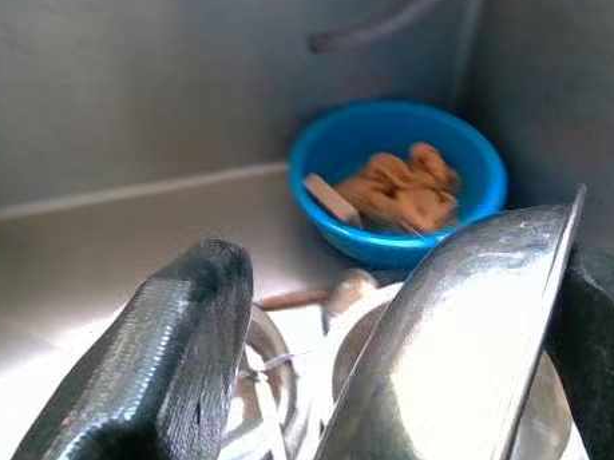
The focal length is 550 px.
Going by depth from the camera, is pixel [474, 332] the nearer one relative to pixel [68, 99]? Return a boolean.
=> True
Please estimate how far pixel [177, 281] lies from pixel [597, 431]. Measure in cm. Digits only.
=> 7
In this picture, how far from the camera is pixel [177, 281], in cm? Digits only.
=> 8
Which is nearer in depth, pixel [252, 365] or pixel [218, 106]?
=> pixel [252, 365]
